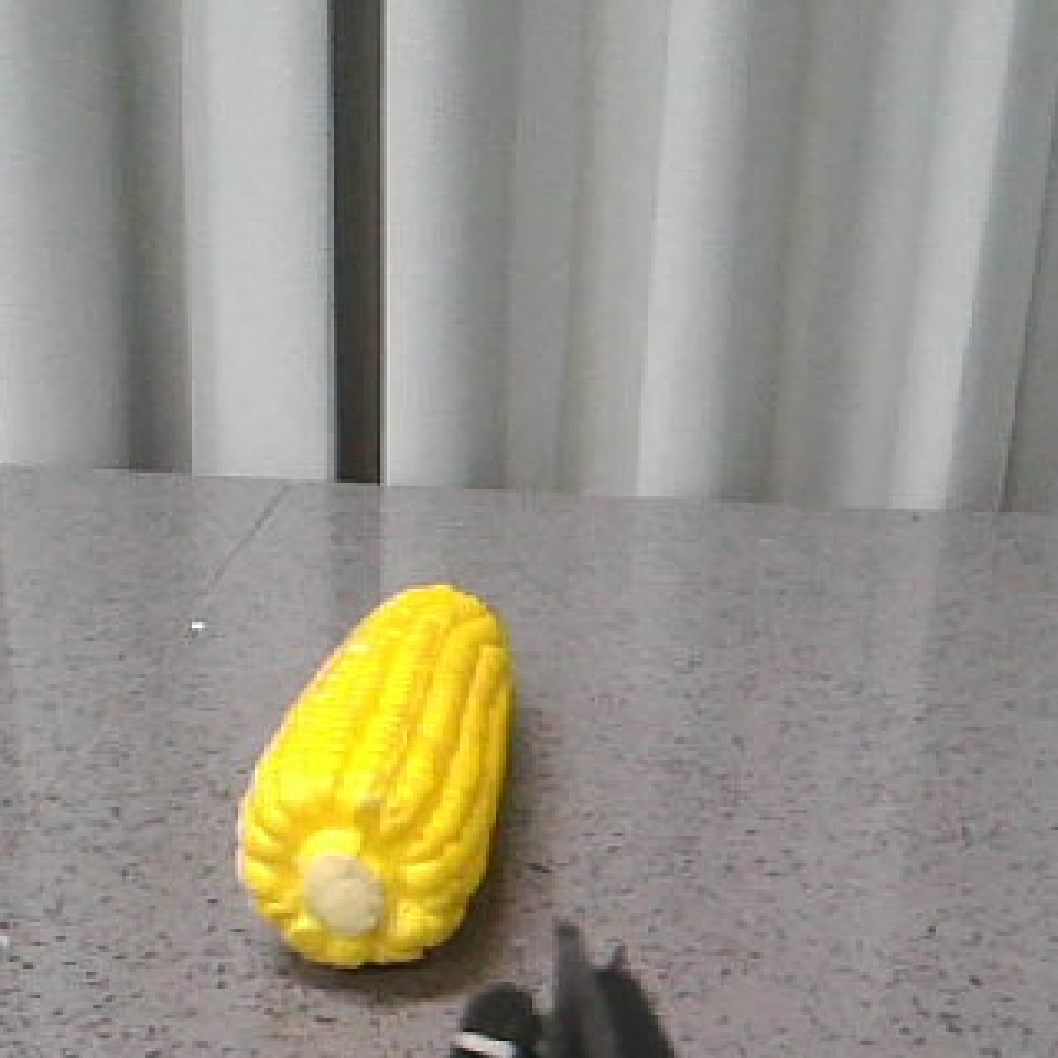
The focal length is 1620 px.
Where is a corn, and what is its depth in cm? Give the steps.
Position in the image: (375, 785)
Endpoints: (279, 728), (497, 824)
Apparent span = √((497 - 279)² + (824 - 728)²) = 238 px
True span ≈ 4.9 cm
Depth = focal length · true span / apparent span = 1620 · 4.9 / 238 = 33.4 cm
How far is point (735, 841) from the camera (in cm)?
39.4
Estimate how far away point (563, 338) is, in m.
0.71
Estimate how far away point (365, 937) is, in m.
0.32
